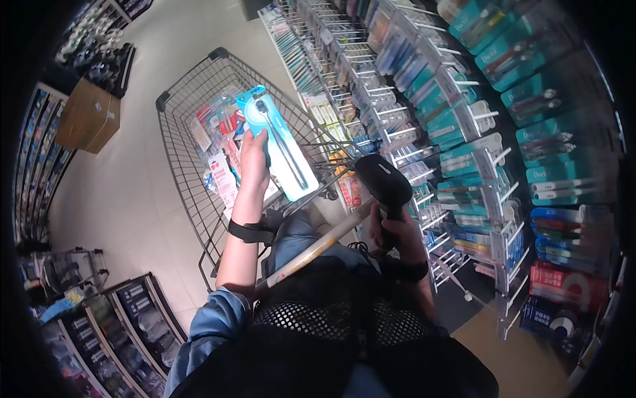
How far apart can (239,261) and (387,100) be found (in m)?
0.62

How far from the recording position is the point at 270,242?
1.122 ft

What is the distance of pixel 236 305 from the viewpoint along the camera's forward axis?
0.27 meters

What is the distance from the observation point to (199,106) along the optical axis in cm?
77.3

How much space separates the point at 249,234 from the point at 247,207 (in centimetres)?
4.6

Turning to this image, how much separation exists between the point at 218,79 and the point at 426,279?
1087 millimetres

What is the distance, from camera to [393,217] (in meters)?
0.31

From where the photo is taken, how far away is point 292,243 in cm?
56.8

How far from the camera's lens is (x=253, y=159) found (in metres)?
0.31

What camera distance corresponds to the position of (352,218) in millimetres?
408

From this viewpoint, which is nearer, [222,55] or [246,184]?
[246,184]

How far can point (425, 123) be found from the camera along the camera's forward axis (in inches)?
18.87

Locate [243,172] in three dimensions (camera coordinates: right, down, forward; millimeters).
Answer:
(-131, -53, 316)

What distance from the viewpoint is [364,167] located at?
1.040 feet

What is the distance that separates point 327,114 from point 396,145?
26.42 inches

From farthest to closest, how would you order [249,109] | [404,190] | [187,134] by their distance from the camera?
[187,134] > [249,109] > [404,190]

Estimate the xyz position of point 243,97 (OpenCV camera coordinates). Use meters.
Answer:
(-0.153, -0.208, 0.335)

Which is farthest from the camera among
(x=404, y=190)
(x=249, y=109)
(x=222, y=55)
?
(x=222, y=55)

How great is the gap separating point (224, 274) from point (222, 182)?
18.20 inches

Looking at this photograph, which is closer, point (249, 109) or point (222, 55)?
point (249, 109)

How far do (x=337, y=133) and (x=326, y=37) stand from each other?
25.87 inches

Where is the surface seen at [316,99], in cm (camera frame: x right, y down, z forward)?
(-3.8, -67.6, 118.7)
